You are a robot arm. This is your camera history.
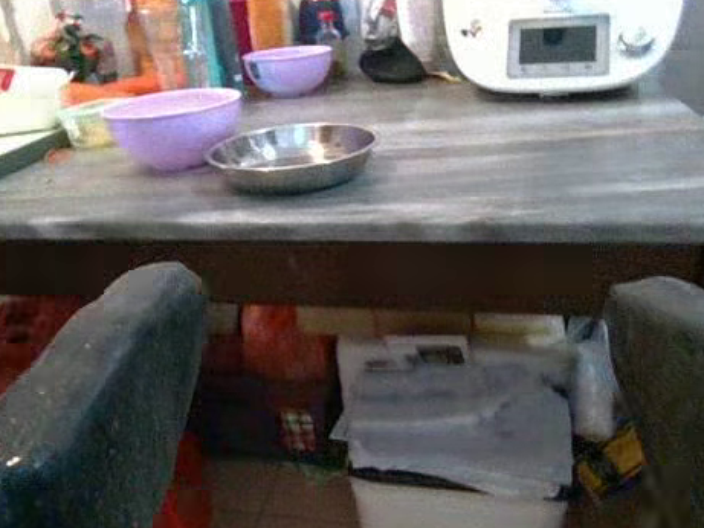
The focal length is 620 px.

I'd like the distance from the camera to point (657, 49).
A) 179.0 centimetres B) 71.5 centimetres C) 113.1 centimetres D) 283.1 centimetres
B
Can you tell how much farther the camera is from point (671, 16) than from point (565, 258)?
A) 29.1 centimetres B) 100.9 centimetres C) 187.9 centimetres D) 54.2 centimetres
A
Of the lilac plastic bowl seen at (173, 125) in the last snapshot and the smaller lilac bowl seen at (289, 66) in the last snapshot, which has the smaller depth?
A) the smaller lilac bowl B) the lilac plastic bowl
B
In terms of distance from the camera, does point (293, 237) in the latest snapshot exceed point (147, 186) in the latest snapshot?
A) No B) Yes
A
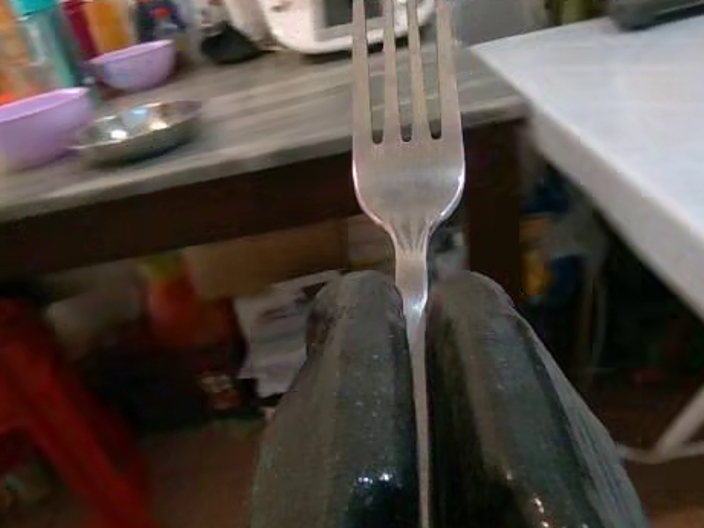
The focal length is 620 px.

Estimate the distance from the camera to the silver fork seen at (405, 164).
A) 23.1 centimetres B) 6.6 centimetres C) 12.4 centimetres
C
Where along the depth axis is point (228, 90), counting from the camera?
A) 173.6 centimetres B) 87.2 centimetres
B
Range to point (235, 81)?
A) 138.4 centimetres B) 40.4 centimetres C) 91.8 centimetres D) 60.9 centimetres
C
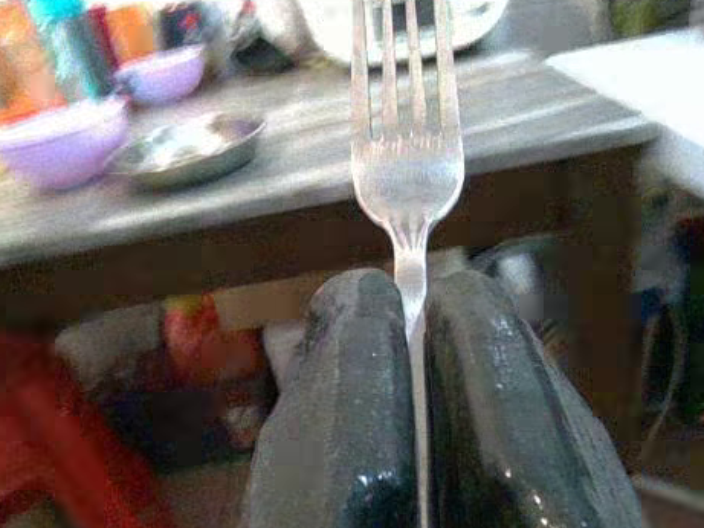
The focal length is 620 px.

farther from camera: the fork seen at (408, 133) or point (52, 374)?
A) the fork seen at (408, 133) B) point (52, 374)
B
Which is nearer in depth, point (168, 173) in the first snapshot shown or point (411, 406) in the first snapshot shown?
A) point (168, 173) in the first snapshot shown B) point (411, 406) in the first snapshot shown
A
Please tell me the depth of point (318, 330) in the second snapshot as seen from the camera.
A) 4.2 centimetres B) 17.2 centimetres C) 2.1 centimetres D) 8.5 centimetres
D
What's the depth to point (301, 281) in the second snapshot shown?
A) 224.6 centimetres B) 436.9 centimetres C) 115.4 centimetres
C
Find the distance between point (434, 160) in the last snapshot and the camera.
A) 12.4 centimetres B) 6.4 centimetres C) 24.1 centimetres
A
